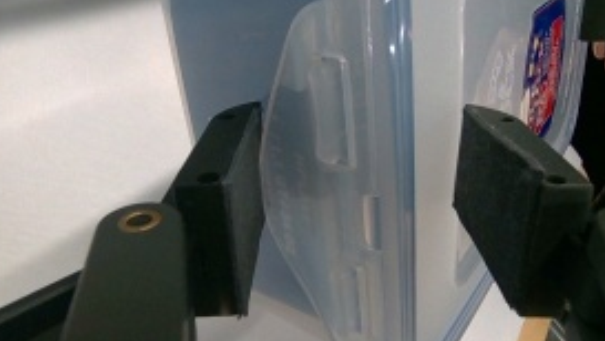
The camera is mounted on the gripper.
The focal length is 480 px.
(1) Does the point at <173, 280> lie beyond 50 millimeters of the camera?
A: Yes B: No
Solution: A
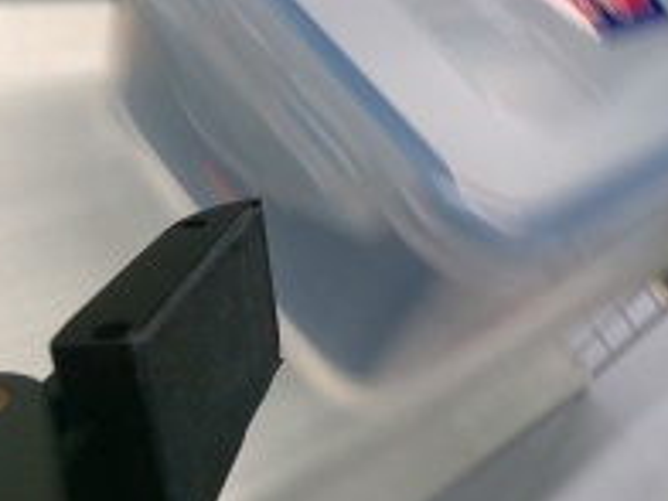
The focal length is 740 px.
(2) Does the point at <611, 434> lie beyond 700 millimeters of the camera?
A: No B: Yes
Solution: A
